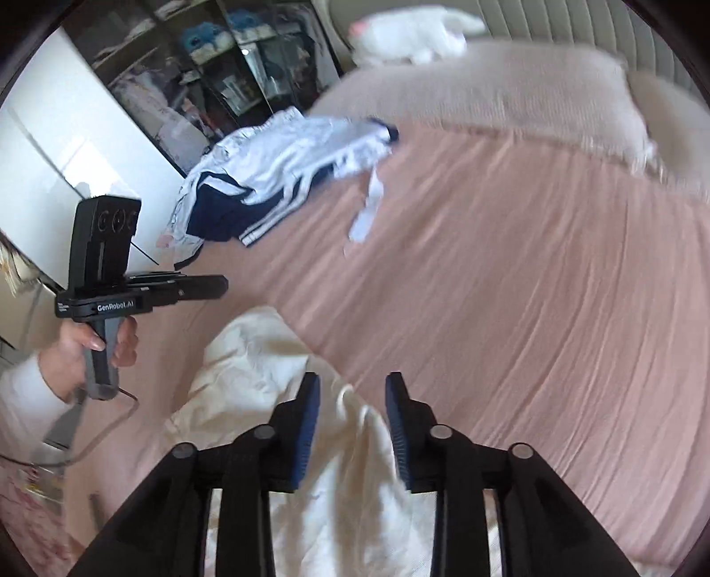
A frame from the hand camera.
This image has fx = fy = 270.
### Tell me how far into the scene the spot at pixel column 223, row 99 sits, measured from the camera. Answer in mm. No need to be exact. Say it as you would aloud.
One thousand two millimetres.

### Depth-wise, the spot at pixel column 405, row 233 or the spot at pixel column 416, row 363: which comes first?
The spot at pixel column 416, row 363.

### Tell me the distance between the spot at pixel column 405, row 233 and the spot at pixel column 518, row 307. Answer in mm. No need to be exact. Say it as you would aloud.
One hundred fifteen millimetres.

### please estimate depth for the spot at pixel column 518, row 307
Answer in mm. No need to be exact. Say it as you would aloud.
One hundred sixty-four millimetres.

### What's the length of the vector from the spot at pixel column 562, row 351 to the spot at pixel column 416, row 363 in mm? No need to be exact. Say it as you would aloud.
Ninety-nine millimetres.

### Is the spot at pixel column 562, row 351 at less than 56 millimetres from the camera?
Nope.

### How do the spot at pixel column 545, row 193 and the spot at pixel column 589, row 330 compare, which is closer to the camera?
The spot at pixel column 589, row 330.

### Estimate the distance that separates the spot at pixel column 545, row 193 and the spot at pixel column 589, row 330. Answer in mm. No need to be exact. Say it as you would aloud.
One hundred forty-three millimetres.

